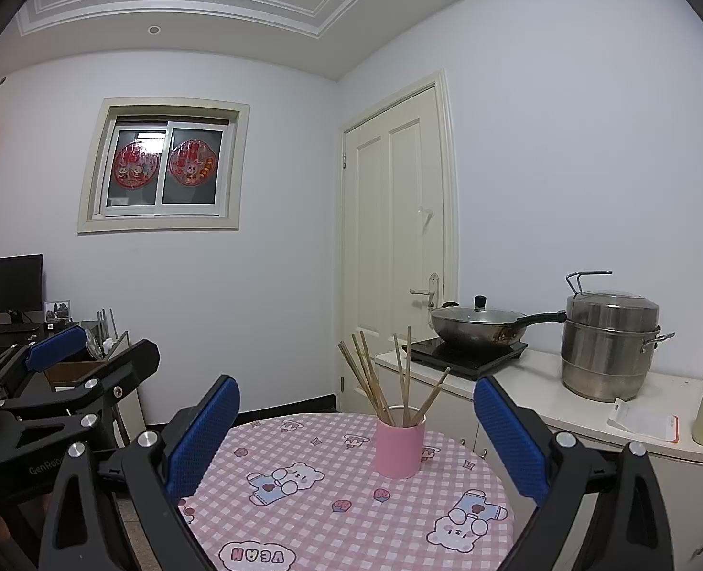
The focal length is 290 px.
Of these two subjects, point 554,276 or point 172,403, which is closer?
point 554,276

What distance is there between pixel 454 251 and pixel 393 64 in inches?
49.68

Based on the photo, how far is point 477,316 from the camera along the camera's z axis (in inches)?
33.55

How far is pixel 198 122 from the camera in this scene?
4.971ft

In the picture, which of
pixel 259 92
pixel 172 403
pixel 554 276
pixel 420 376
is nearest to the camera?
pixel 420 376

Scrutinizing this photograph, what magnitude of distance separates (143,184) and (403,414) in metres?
1.82

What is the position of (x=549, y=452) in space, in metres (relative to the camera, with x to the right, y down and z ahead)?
(0.060, 0.050, 0.063)

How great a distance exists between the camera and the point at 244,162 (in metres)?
1.64

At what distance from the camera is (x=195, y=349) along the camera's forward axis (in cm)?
152.9

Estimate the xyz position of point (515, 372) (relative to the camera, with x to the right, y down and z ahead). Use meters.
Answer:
(0.454, 0.240, 0.706)

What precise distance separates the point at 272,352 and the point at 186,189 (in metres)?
1.16

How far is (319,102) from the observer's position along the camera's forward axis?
1873mm

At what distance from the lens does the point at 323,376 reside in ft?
6.57

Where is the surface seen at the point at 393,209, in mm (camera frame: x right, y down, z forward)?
(219, -406, 1529)

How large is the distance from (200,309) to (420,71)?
1.82 metres

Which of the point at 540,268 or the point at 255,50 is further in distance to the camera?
the point at 255,50

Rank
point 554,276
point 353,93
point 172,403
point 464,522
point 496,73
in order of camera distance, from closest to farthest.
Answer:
point 464,522 < point 554,276 < point 496,73 < point 172,403 < point 353,93

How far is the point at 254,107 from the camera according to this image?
5.326 ft

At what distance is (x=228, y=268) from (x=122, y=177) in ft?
3.06

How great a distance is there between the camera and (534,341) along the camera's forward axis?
908mm

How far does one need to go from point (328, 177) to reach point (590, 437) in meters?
1.99

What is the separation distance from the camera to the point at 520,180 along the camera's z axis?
92.8cm

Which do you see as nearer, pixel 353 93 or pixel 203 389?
pixel 203 389
